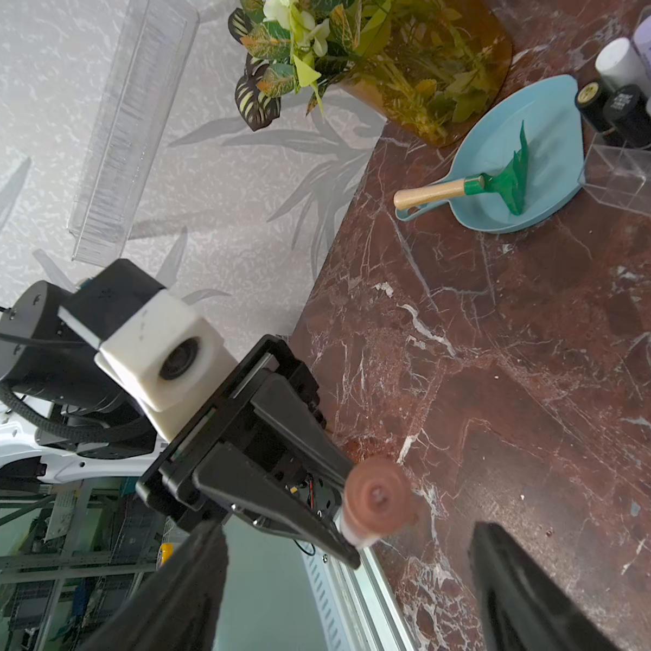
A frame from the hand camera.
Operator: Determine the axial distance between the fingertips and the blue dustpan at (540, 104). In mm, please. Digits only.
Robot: 369
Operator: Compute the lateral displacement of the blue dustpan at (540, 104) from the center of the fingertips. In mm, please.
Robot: right by 196
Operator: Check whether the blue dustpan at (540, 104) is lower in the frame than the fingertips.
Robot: no
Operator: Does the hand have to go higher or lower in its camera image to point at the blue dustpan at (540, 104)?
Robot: up
